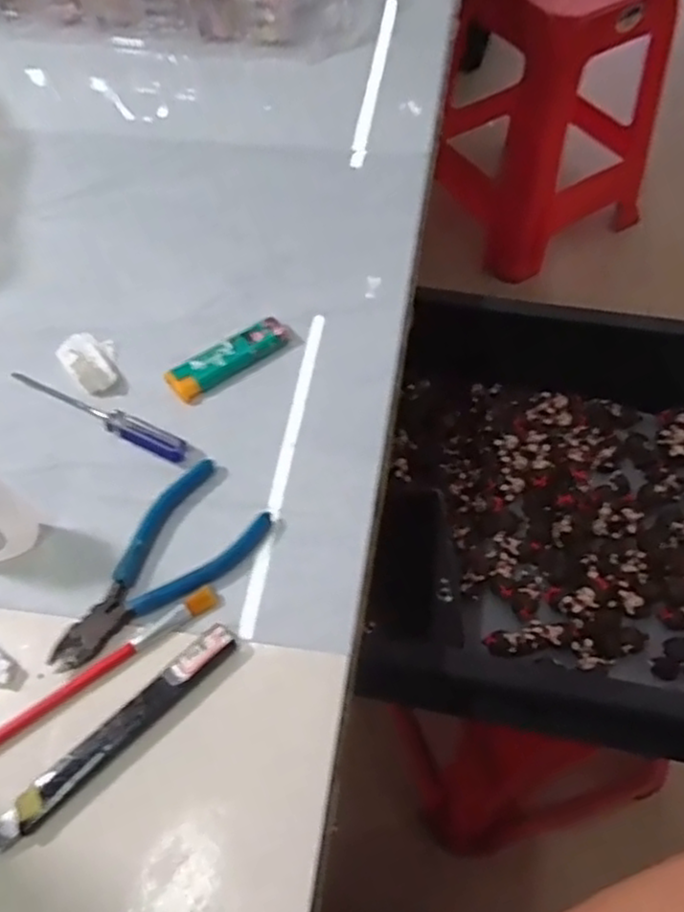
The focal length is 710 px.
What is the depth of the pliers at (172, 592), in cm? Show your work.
Opposite edges: (48, 663), (270, 514)
Physical span parallel to the image plane: about 13.9 cm
Span in pixels = sqrt((270 - 48)^2 + (663 - 514)^2) = 267 px
Depth = focal length * physical span / span in pixels = 710 * 13.9 / 267 = 37.0 cm
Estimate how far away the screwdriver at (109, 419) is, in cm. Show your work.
Opposite edges: (11, 375), (188, 455)
Physical span parallel to the image plane: about 11.5 cm
Span in pixels = sqrt((188 - 11)^2 + (455 - 375)^2) = 194 px
Depth = focal length * physical span / span in pixels = 710 * 11.5 / 194 = 42.1 cm
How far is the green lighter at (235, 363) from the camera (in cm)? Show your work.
Opposite edges: (174, 393), (285, 325)
Physical span parallel to the image plane: about 8.0 cm
Span in pixels = sqrt((285 - 174)^2 + (393 - 325)^2) = 130 px
Depth = focal length * physical span / span in pixels = 710 * 8.0 / 130 = 43.7 cm
